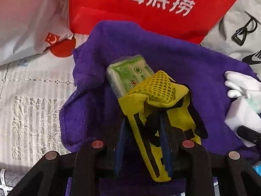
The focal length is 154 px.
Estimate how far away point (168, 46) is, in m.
0.23
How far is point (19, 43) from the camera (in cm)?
13.2
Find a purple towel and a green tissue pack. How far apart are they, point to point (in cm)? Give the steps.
Purple towel: pixel (169, 57), depth ≈ 24.5 cm
Green tissue pack: pixel (128, 75), depth ≈ 17.6 cm
Difference across the image ≈ 6.7 cm
Depth difference = 24.5 - 17.6 = 6.9 cm
Straight-line distance = √(difference across the image² + depth difference²) = √(6.7² + 6.9²) = 9.6 cm
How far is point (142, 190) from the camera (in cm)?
11.4
